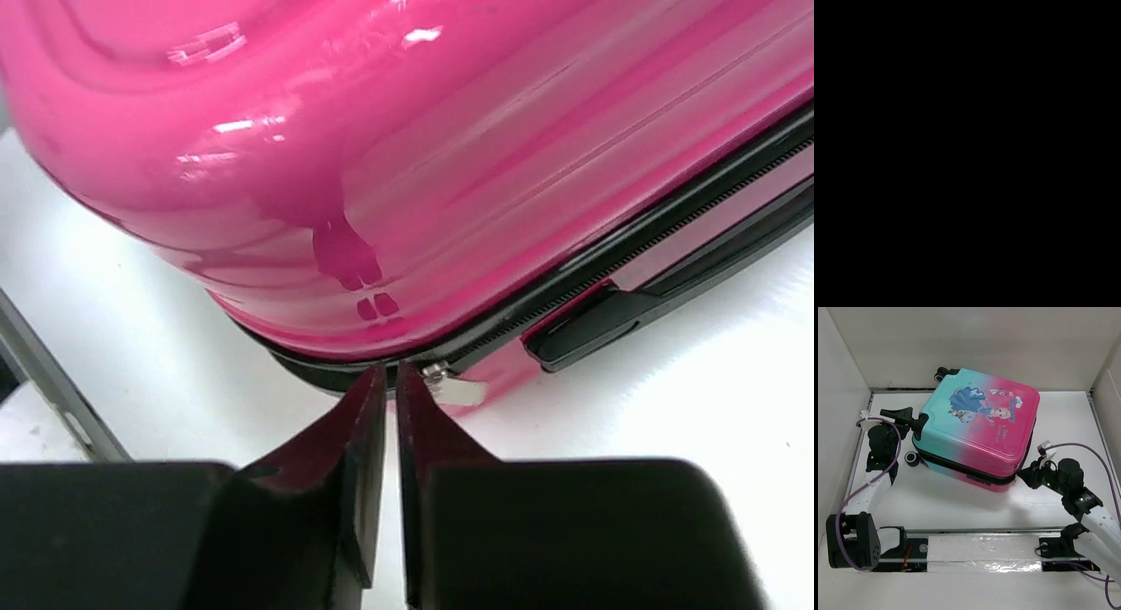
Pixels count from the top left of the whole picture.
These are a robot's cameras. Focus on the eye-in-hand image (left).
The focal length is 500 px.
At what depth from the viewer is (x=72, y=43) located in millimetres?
113

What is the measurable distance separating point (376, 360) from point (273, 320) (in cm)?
3.7

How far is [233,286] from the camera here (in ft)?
0.436

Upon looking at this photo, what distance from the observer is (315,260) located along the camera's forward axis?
121 millimetres

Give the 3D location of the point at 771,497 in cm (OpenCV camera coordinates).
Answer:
(16.5, 8.6, 22.6)

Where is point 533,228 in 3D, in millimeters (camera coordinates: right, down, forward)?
(36, -23, 144)

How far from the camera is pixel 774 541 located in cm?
22.0

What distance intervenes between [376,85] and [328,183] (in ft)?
0.069

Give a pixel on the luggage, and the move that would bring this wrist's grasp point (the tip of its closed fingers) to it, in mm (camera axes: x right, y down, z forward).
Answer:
(382,152), offset (0, -51, -47)

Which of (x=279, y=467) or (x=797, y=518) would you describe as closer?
(x=279, y=467)

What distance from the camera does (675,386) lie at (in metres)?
0.257

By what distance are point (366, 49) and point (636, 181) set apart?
92 mm

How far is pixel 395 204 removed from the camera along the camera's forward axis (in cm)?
11.3

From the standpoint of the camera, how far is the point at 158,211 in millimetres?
104

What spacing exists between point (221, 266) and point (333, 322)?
41mm

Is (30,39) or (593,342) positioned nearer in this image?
(30,39)

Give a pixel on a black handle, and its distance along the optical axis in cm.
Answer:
(597,325), 20.4 cm

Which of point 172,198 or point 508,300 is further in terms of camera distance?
point 508,300

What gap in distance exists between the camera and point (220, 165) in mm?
97
